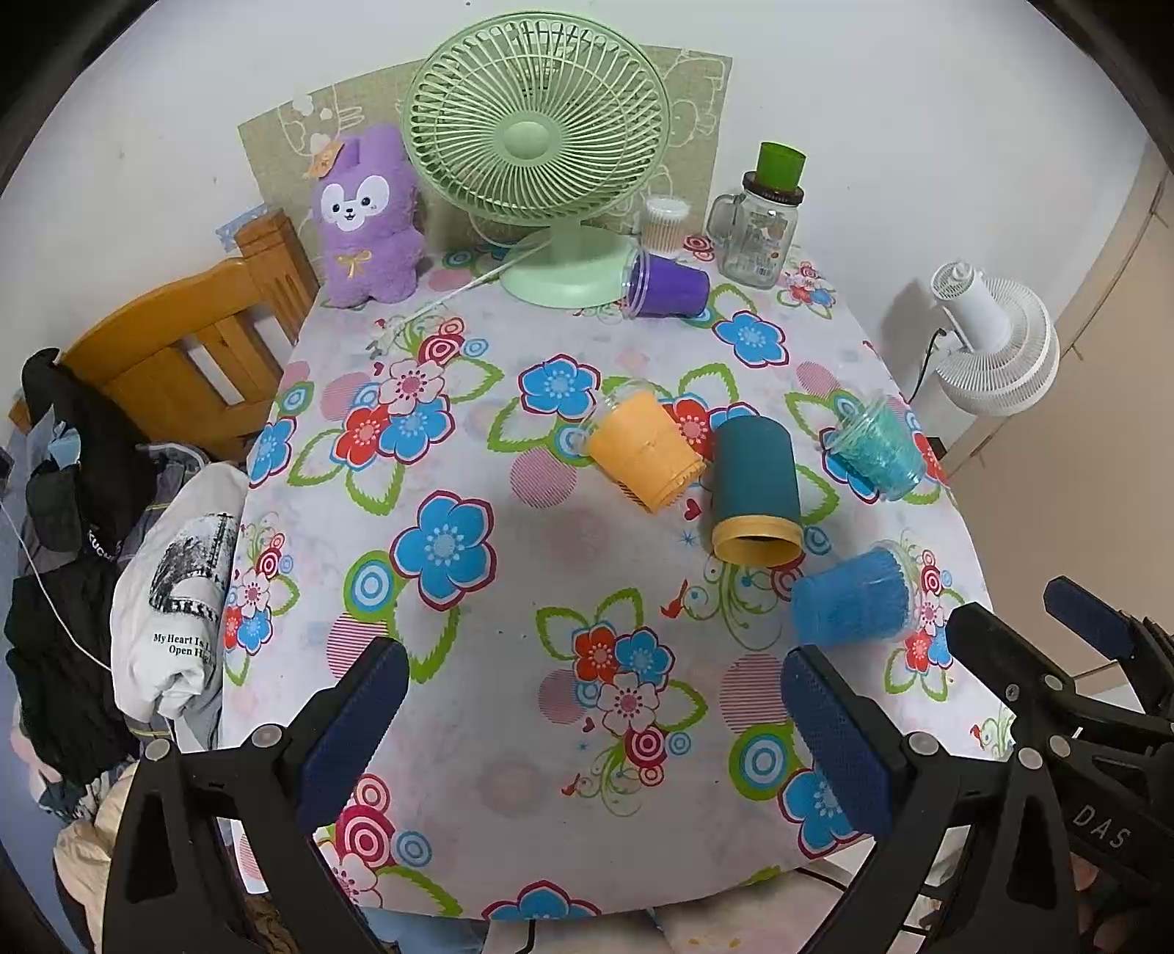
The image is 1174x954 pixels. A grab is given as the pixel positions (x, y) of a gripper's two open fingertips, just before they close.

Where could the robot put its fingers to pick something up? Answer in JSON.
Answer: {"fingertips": [[696, 519], [801, 504]]}

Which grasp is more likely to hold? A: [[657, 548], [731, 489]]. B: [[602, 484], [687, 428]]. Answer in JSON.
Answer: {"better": "B", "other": "misses"}

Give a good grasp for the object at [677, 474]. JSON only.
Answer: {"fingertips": [[607, 484], [688, 435]]}

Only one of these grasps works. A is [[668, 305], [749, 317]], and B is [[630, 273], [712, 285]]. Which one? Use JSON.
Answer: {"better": "B", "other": "finger_hits_object"}

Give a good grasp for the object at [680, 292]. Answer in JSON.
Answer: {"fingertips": [[632, 282], [713, 291]]}

